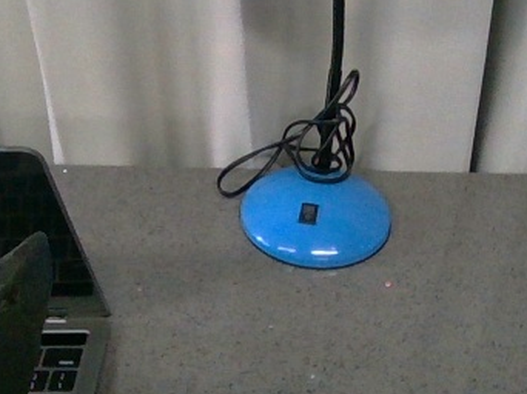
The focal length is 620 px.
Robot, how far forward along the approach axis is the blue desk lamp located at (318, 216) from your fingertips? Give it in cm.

About 34.0 centimetres along the axis.

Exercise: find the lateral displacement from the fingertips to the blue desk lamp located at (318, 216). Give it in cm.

Just about 5.8 centimetres right.

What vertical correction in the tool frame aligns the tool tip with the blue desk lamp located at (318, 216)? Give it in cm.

It's 27.3 centimetres down.

